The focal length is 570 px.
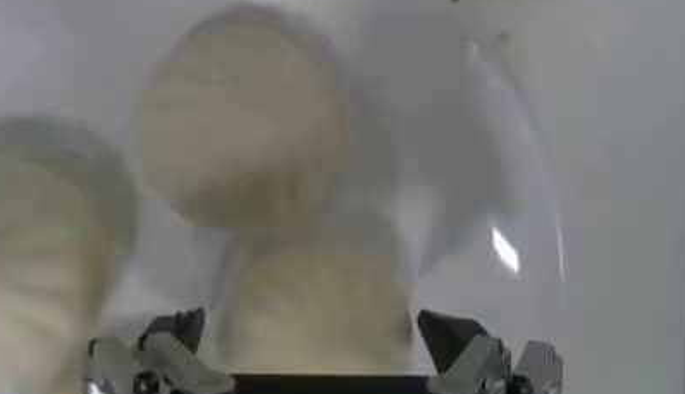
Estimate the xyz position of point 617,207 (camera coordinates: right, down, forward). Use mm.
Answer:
(138, 5, 304)

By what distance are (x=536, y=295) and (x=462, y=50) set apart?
0.119m

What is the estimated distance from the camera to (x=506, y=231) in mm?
273

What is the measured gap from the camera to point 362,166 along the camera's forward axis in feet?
0.826

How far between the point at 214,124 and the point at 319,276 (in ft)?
0.244

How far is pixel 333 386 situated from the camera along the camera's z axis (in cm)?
16.2

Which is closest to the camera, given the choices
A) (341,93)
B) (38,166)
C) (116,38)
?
(38,166)

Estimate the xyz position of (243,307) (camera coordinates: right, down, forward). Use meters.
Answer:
(-0.041, 0.045, 0.231)

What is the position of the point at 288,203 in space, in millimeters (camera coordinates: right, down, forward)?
(-23, 3, 232)

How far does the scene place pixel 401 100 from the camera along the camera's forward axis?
0.839 ft

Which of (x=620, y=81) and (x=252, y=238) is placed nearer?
(x=252, y=238)

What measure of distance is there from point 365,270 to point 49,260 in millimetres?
123

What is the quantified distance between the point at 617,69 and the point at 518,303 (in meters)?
0.132

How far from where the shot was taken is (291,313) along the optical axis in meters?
0.230

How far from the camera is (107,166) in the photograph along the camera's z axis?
21.5 cm

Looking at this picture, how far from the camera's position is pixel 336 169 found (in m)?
0.245

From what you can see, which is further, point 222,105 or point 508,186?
point 508,186

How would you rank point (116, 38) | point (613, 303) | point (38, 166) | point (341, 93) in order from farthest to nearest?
point (613, 303), point (341, 93), point (116, 38), point (38, 166)

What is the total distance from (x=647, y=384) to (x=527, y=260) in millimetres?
102

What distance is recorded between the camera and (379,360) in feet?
0.769

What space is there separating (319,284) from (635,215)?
0.584 ft

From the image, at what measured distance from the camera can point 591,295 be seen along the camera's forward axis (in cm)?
29.7

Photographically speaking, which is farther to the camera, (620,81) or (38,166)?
(620,81)
